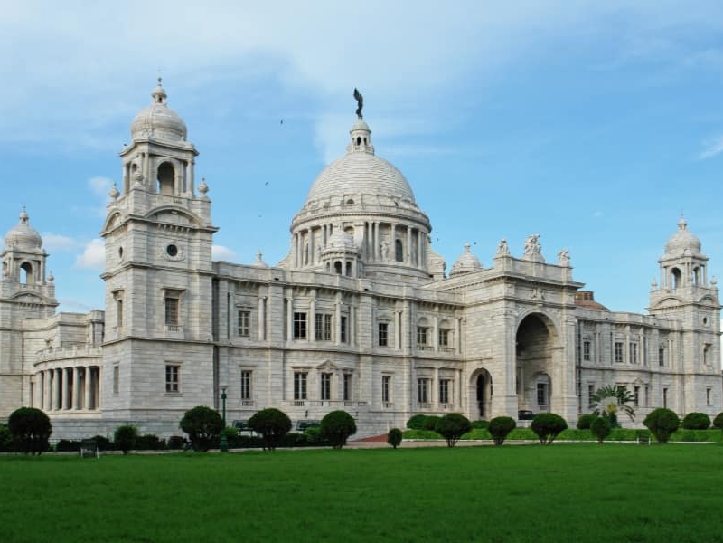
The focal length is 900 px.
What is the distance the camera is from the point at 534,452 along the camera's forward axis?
3854 centimetres

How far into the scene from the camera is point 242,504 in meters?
18.7

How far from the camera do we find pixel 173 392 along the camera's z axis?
184 feet

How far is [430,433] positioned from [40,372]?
1482 inches

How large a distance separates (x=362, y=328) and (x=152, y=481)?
1781 inches

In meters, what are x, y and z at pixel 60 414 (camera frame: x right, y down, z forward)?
(-24.05, 11.36, 71.79)

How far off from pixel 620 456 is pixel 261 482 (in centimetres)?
1722

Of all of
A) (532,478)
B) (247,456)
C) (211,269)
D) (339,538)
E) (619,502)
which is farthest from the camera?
(211,269)

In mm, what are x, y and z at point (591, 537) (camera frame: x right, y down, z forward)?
(3814, 4400, 15075)

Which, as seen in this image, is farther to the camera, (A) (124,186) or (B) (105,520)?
(A) (124,186)

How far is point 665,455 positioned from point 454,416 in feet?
45.3

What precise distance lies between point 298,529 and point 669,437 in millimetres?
41272

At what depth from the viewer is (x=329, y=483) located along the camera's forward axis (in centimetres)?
2315

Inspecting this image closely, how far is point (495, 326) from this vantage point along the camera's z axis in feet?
233

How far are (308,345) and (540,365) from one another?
22.3 m

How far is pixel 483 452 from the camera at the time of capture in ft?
131

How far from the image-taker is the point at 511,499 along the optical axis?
19.7 m

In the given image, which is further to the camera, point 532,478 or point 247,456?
point 247,456

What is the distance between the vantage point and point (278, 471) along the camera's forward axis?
27.3m

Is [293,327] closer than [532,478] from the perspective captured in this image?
No

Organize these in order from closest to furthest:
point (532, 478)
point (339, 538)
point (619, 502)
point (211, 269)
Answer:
point (339, 538), point (619, 502), point (532, 478), point (211, 269)

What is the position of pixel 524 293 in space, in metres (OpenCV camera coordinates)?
(12.89, 1.75, 71.73)

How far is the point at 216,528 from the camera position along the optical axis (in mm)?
15678
